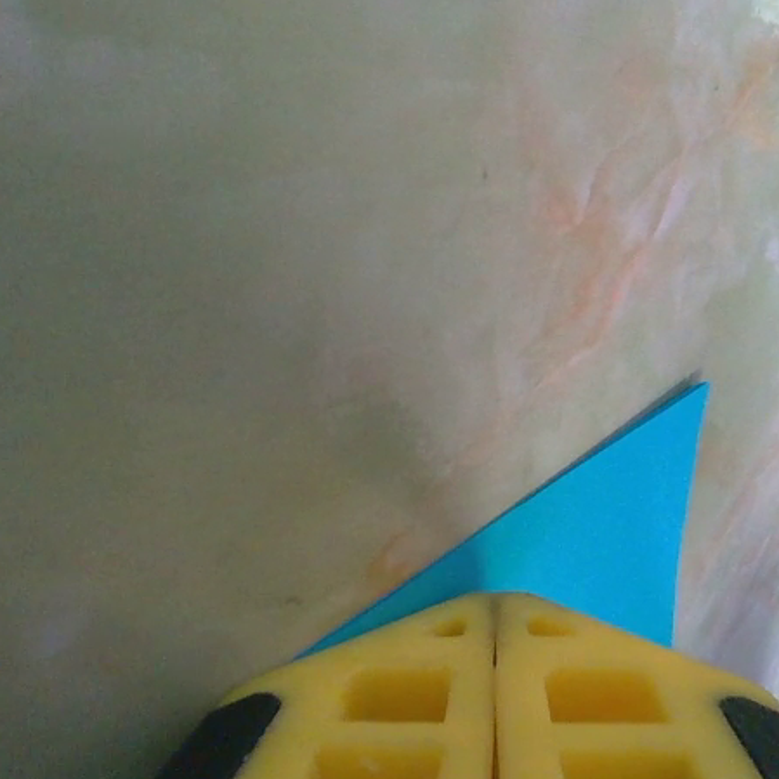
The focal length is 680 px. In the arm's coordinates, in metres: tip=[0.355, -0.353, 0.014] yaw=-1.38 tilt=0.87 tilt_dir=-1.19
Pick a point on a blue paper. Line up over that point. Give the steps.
Blue paper: pixel (594, 543)
Spot straight below the gripper: (494, 583)
Error right in the picture ≈ 0.025 m
Error up in the picture ≈ -0.007 m (as if seen from straight overhead; perspective puts the point's pixel above the landing spot)
Picture right, in the arm's axes = (cos(yaw), sin(yaw)) = (cos(-1.38), sin(-1.38)) = (0.190, -0.982)
Picture up, in the arm's axes = (-sin(yaw), cos(yaw)) = (0.982, 0.190)
Move = error right · picture right + error up · picture up = 0.025 · (0.190, -0.982) + (-0.007) · (0.982, 0.190) = (-0.002, -0.026) m
Target = tip + move = (0.355, -0.353) + (-0.002, -0.026) = (0.353, -0.379) m
Distance to move = √((-0.002)² + (-0.026)²) = 0.026 m
Lined up before moving (within 0.02 m)? 0.026 ≥ 0.02, so no
